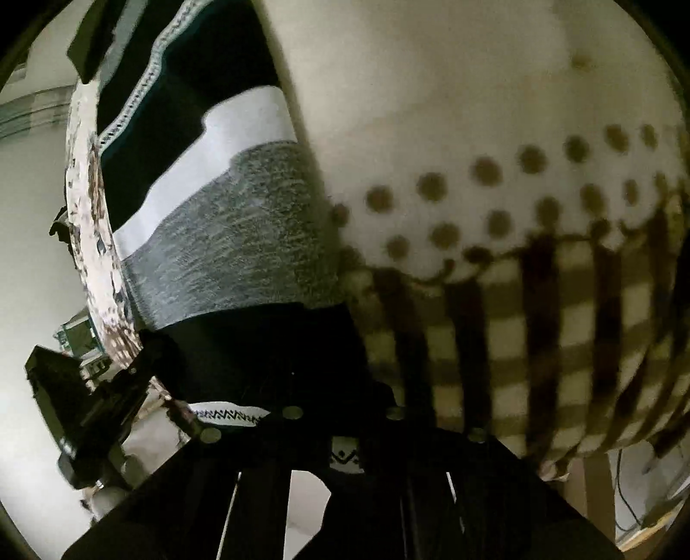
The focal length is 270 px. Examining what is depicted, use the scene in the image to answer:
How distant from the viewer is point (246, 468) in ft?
0.237
